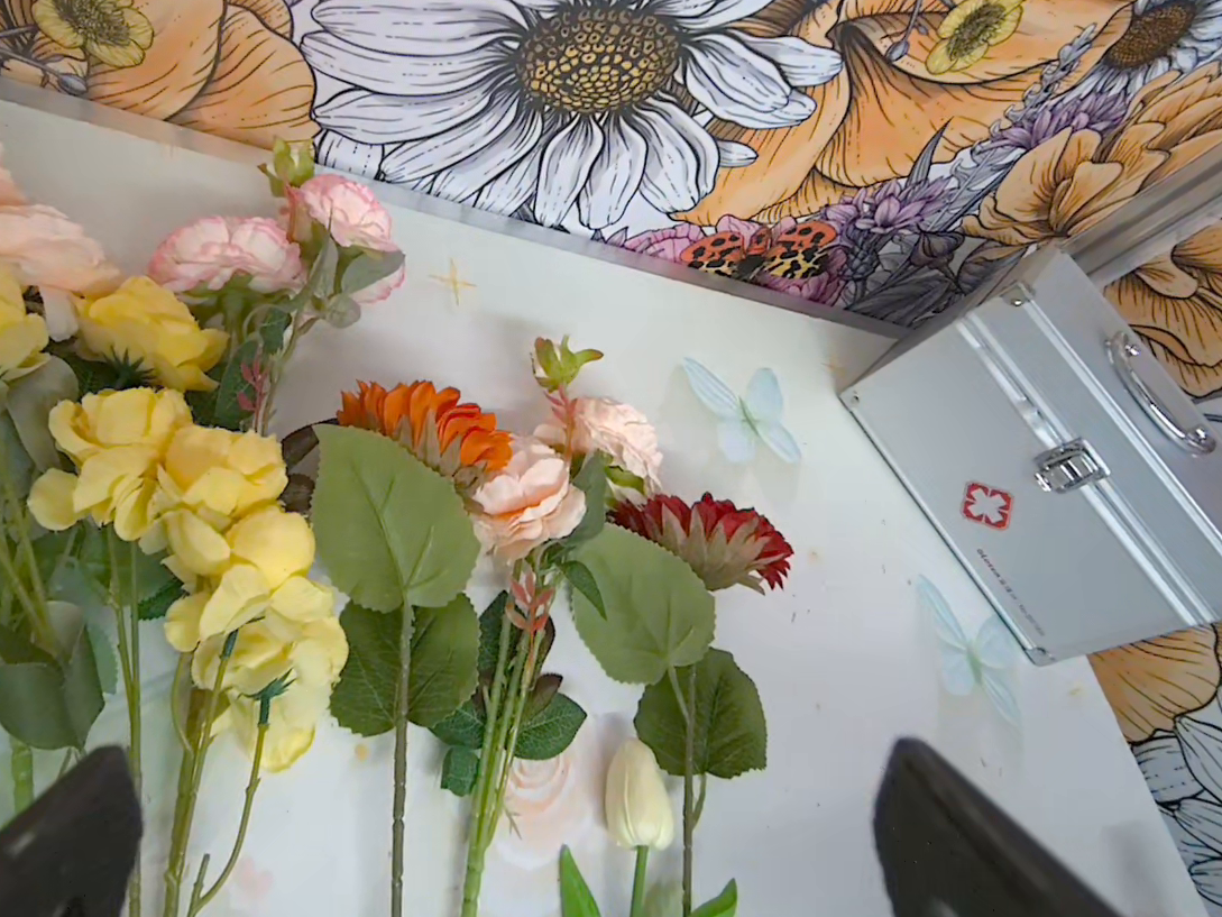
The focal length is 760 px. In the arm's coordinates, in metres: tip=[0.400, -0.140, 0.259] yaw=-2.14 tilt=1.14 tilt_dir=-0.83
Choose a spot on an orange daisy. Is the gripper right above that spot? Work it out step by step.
Orange daisy: at (431, 423)
Where the gripper would land: (191, 874)
Gap right in the picture ≈ 0.058 m
Gap up in the picture ≈ 0.162 m
Picture right, in the arm's axes = (cos(yaw), sin(yaw)) = (cos(-2.14), sin(-2.14)) = (-0.539, -0.842)
Picture up, in the arm's axes = (-sin(yaw), cos(yaw)) = (0.842, -0.539)
Move = gap right × picture right + gap up × picture up = 0.058 × (-0.539, -0.842) + 0.162 × (0.842, -0.539) = (0.105, -0.136) m
New position = tip + move = (0.400, -0.140) + (0.105, -0.136) = (0.505, -0.276) m
Length of the move = √(0.105² + (-0.136)²) = 0.172 m
Lined up (within 0.02 m)? 0.172 ≥ 0.02, so no
